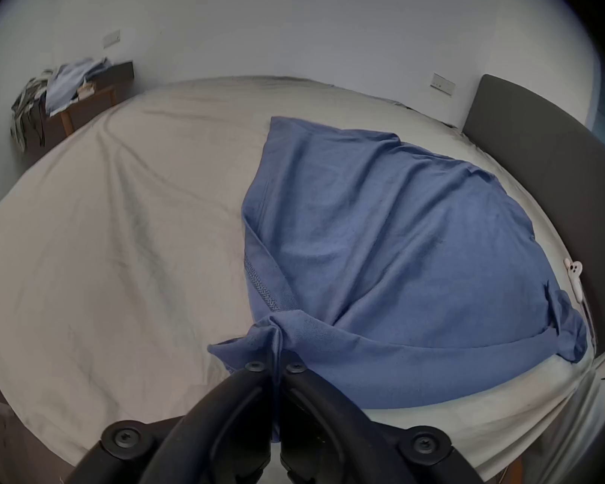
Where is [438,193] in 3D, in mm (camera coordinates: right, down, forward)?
(207, -76, 281)

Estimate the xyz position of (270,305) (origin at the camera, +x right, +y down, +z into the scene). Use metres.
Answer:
(-0.021, 0.043, 0.138)

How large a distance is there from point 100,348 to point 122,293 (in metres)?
0.047

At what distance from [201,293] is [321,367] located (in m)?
0.100

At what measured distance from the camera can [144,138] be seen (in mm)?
303

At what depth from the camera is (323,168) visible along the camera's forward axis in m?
0.274

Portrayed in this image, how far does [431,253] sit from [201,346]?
0.756 feet

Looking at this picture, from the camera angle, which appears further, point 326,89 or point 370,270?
point 326,89

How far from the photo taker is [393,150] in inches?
14.45

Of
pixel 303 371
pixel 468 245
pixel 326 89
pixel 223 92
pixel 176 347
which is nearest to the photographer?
pixel 303 371

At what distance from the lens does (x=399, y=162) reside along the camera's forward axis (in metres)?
0.334

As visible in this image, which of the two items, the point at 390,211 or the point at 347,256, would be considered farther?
the point at 390,211

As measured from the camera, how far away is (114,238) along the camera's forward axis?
0.153m

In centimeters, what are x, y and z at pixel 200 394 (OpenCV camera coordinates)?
(-5.9, 9.1, 9.5)

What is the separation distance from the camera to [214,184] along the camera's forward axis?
0.222 metres

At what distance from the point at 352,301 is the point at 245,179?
0.176 metres

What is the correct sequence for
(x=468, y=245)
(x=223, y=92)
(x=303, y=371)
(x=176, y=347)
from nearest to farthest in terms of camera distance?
(x=303, y=371), (x=176, y=347), (x=468, y=245), (x=223, y=92)

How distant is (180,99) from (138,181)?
0.542m

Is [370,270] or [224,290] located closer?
[224,290]

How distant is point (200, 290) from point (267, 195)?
119mm

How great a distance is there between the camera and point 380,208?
0.747ft

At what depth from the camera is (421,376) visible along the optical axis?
5.19 inches

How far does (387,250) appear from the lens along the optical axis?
195mm
